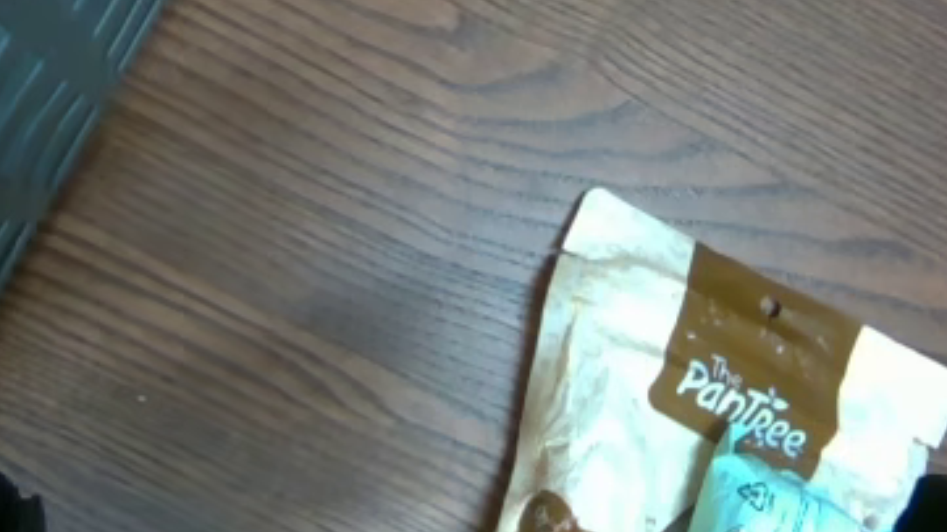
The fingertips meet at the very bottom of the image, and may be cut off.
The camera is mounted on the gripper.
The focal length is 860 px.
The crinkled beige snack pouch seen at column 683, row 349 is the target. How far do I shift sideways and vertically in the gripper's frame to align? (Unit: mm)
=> The gripper should go 80mm right and 89mm down.
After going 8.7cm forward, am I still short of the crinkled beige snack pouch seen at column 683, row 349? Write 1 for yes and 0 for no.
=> 1
